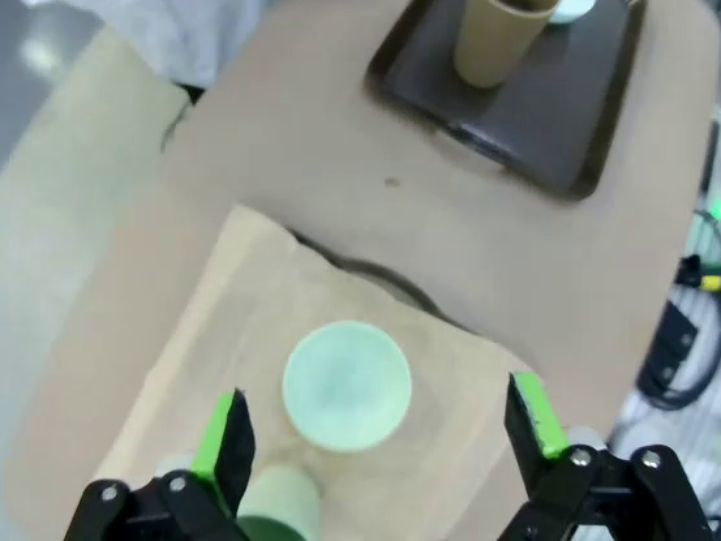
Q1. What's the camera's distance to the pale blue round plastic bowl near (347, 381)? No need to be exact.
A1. 41 cm

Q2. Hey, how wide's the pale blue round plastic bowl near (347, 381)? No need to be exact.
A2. 11 cm

